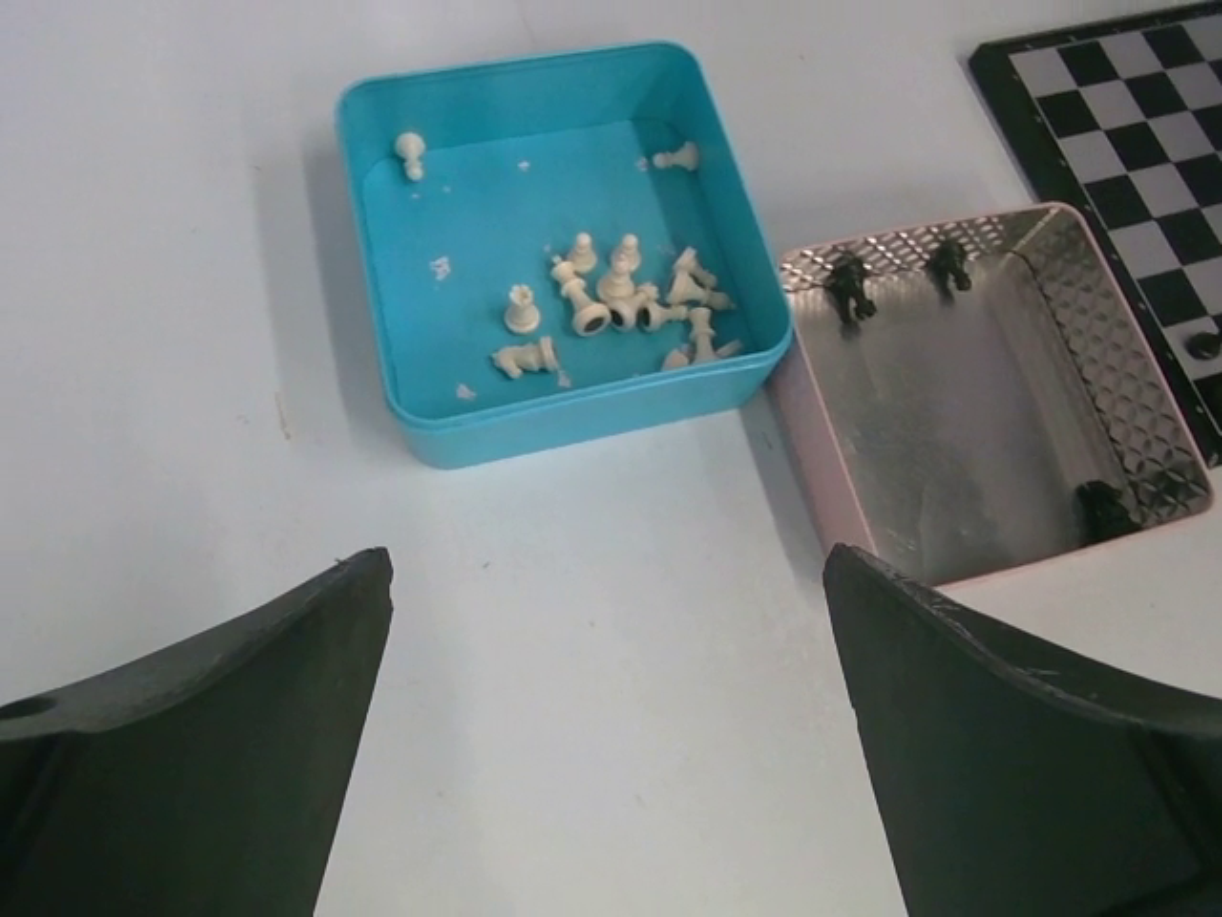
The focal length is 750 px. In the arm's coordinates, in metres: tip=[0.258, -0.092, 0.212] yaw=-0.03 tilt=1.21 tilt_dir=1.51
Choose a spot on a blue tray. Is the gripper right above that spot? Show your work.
Blue tray: at (541, 142)
Spot straight below the gripper: (580, 645)
Gap right in the image ≈ -0.024 m
Gap up in the image ≈ 0.274 m
Image right, in the arm's axes = (cos(yaw), sin(yaw)) = (cos(-0.03), sin(-0.03)) = (1.000, -0.030)
Image up, in the arm's axes = (-sin(yaw), cos(yaw)) = (0.030, 1.000)
Move = gap right × image right + gap up × image up = -0.024 × (1.000, -0.030) + 0.274 × (0.030, 1.000) = (-0.016, 0.275) m
Target = tip + move = (0.258, -0.092) + (-0.016, 0.275) = (0.242, 0.183) m
Length of the move = √((-0.016)² + 0.275²) = 0.275 m
Lined up (within 0.02 m)? 0.275 ≥ 0.02, so no
